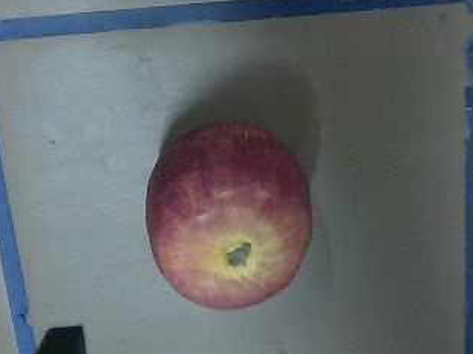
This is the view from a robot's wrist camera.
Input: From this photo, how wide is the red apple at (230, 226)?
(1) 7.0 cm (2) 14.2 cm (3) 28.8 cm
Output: 1
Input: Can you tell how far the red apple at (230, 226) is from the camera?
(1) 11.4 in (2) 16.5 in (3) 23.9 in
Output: 1
